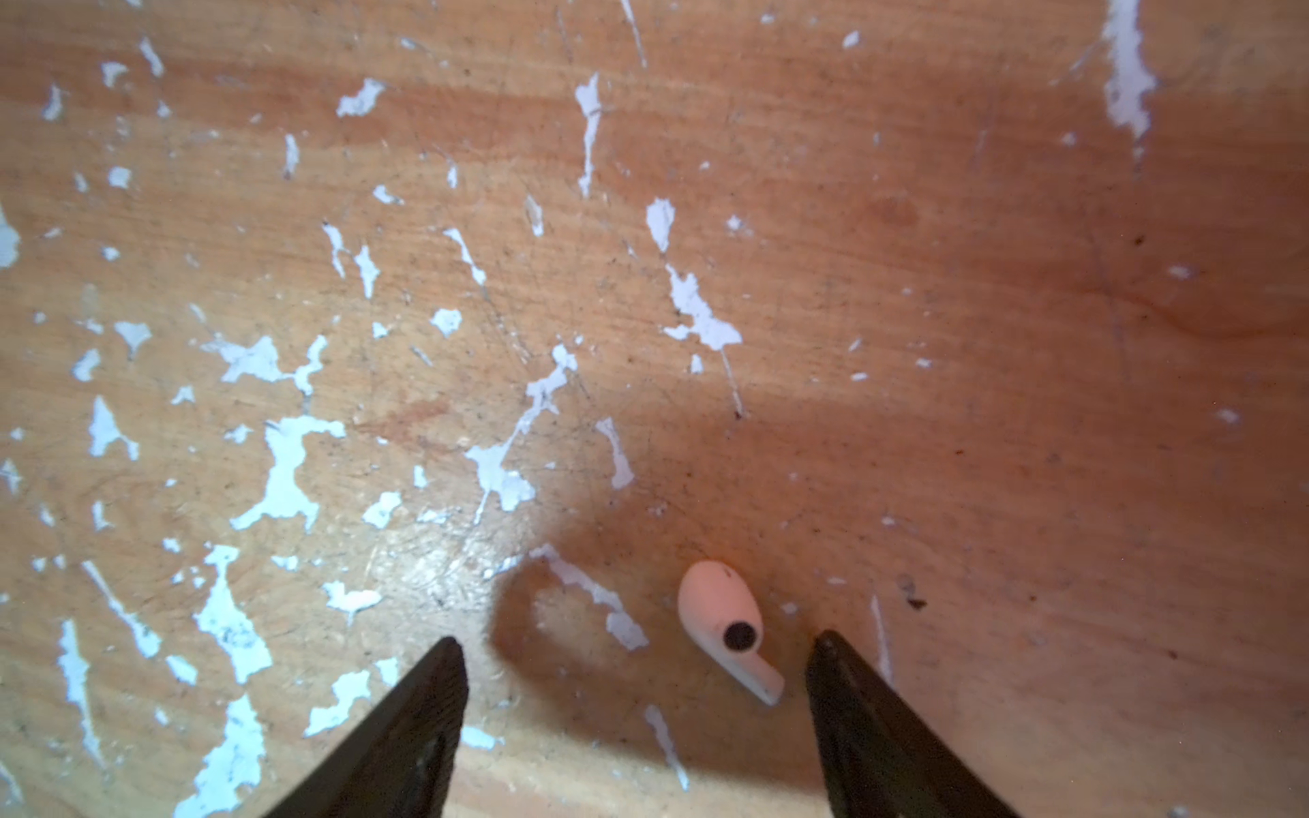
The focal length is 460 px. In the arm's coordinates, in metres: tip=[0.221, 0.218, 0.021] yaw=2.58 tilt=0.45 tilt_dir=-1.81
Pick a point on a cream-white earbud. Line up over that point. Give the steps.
Cream-white earbud: at (720, 615)
Going straight down, the gripper lands at: (639, 636)
Error right in the image ~ 0.018 m
Error up in the image ~ 0.013 m
Image right, in the arm's axes = (cos(yaw), sin(yaw)) = (cos(2.58), sin(2.58)) = (-0.846, 0.533)
Image up, in the arm's axes = (-sin(yaw), cos(yaw)) = (-0.533, -0.846)
Move = error right * image right + error up * image up = 0.018 * (-0.846, 0.533) + 0.013 * (-0.533, -0.846) = (-0.022, -0.001) m
Target = tip + move = (0.221, 0.218) + (-0.022, -0.001) = (0.199, 0.217) m
Length of the move = sqrt((-0.022)**2 + (-0.001)**2) = 0.022 m
Lined up before the move (within 0.02 m)? 0.022 >= 0.02, so no
